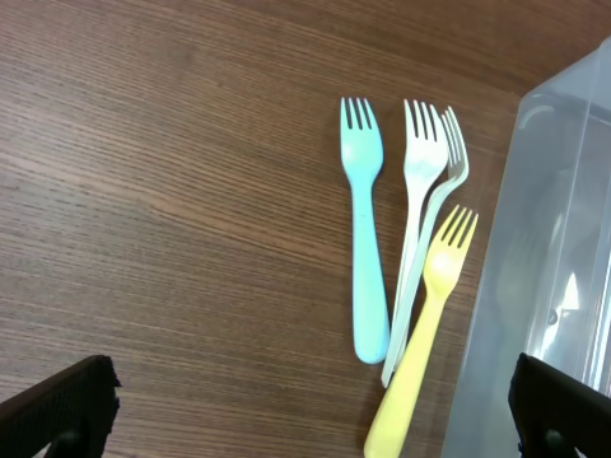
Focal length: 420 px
### Which half of a non-mirrored copy of this photo contains the yellow fork at (x=424, y=344), right or left?
right

### Suppose a robot must pull the yellow fork at (x=424, y=344), not push it, so it lines up with the image centre. Which side of the yellow fork at (x=424, y=344) should the gripper hold, left or right?
left

